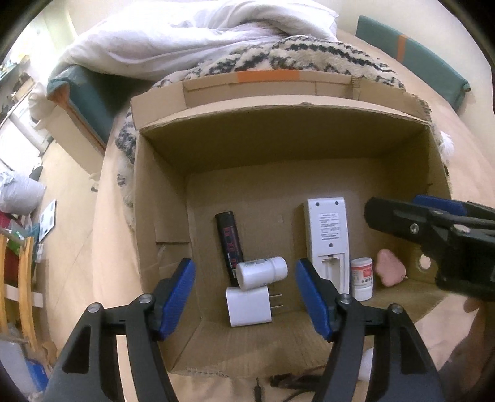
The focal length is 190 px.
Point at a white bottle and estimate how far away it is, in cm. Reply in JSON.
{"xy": [262, 273], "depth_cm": 17.4}
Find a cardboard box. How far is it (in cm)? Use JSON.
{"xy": [161, 216], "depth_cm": 14.3}
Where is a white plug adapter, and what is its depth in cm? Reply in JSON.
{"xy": [248, 306], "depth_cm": 17.0}
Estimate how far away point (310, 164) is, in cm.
21.7
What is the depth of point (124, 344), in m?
0.169
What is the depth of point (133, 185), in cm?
11.0
